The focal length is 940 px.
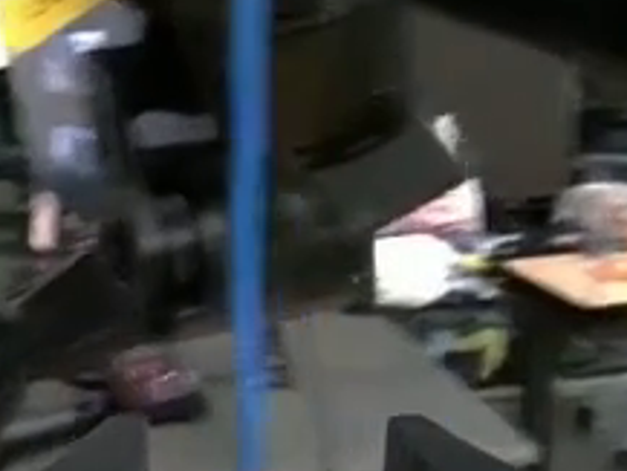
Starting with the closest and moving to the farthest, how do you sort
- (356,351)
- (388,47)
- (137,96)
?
(388,47) < (137,96) < (356,351)

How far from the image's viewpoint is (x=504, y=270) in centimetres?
247.9

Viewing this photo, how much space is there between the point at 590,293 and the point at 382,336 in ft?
3.54

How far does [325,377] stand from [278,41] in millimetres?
914

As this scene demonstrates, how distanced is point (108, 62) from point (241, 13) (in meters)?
0.07

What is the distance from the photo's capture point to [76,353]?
1.223 ft

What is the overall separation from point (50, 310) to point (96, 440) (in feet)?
0.99

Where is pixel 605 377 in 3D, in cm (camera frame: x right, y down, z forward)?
(105.7, 52.8, 357.8)

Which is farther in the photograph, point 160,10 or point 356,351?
point 356,351

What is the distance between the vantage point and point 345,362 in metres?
1.14

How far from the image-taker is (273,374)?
1.10m

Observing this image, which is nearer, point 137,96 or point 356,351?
point 137,96

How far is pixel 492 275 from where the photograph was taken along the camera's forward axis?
2552 mm

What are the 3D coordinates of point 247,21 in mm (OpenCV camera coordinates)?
(-14, -44, 194)

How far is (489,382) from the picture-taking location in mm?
3078

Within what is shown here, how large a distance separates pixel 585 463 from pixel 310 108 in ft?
10.49

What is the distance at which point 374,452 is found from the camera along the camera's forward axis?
2.937 feet

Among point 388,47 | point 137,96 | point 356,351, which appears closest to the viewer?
point 388,47

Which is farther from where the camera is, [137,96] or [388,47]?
[137,96]

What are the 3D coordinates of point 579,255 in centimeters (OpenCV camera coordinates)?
(65.9, 5.6, 246.7)

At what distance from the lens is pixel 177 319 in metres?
0.25

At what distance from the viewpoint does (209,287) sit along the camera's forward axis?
247 millimetres

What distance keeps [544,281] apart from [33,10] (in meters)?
2.19
